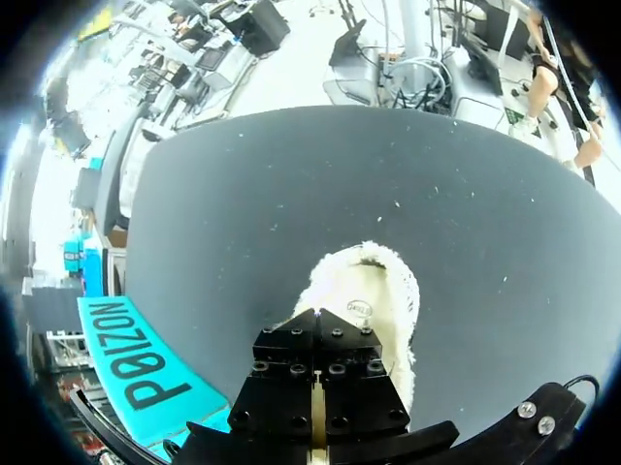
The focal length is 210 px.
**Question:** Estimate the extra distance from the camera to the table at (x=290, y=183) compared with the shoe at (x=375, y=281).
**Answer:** 5.7 cm

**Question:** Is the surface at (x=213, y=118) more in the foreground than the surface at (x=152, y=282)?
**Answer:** no

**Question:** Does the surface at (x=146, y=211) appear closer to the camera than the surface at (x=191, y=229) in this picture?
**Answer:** no

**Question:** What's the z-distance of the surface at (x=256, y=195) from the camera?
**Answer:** 19.0 cm

